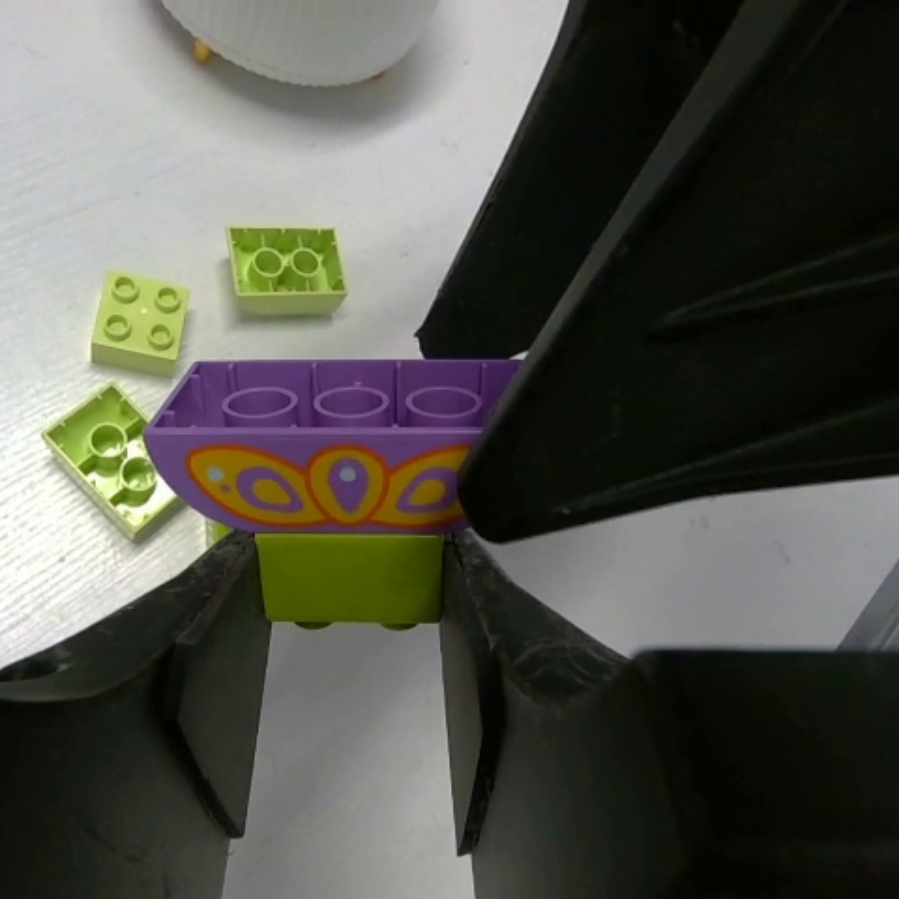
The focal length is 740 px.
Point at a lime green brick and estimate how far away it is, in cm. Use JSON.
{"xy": [141, 309], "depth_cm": 28.1}
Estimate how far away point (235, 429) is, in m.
0.116
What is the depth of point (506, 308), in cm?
15.1
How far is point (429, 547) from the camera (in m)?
0.129
